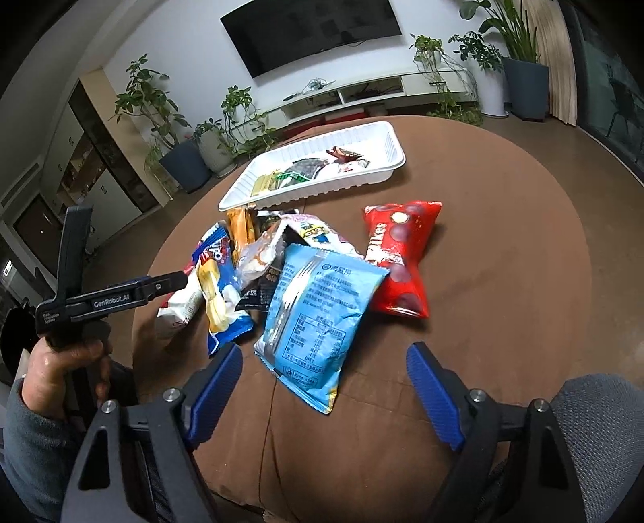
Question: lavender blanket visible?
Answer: no

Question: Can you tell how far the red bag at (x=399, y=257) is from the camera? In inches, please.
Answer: about 7.1 inches

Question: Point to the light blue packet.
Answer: (x=318, y=305)

